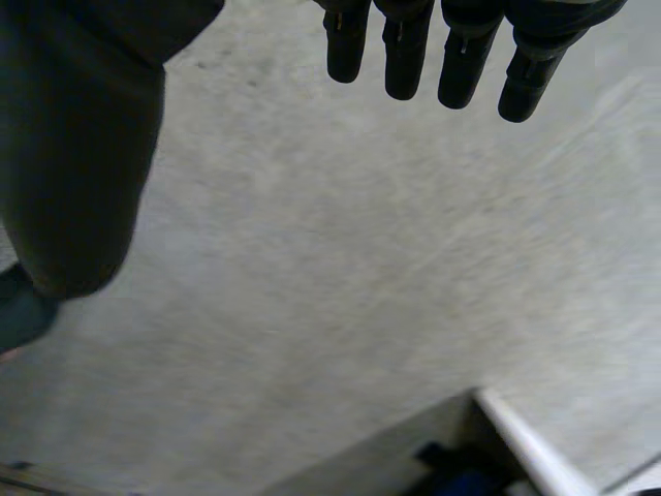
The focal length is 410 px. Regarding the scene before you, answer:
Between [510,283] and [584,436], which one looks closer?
[510,283]

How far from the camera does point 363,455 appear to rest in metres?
1.107

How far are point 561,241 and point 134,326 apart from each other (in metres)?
0.891

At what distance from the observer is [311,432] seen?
3.296 ft

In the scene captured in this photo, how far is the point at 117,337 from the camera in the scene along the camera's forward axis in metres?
0.737

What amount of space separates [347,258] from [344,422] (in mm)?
481

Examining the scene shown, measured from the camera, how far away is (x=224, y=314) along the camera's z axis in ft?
2.525

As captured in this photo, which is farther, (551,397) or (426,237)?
(551,397)

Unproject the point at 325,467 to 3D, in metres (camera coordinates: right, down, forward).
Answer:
(-0.003, 0.603, 1.094)

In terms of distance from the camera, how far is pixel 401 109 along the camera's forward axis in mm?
656

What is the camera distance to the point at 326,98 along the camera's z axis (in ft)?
2.031

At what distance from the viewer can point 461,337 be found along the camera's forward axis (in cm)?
96.4

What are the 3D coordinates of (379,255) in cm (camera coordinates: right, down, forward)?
(10.1, 2.1, 78.9)

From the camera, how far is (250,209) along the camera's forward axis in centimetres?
67.7

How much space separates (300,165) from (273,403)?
0.558m

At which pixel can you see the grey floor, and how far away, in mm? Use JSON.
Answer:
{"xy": [362, 259], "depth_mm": 783}

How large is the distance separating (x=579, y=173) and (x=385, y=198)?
0.414 metres

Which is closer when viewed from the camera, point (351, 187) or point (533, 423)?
point (351, 187)
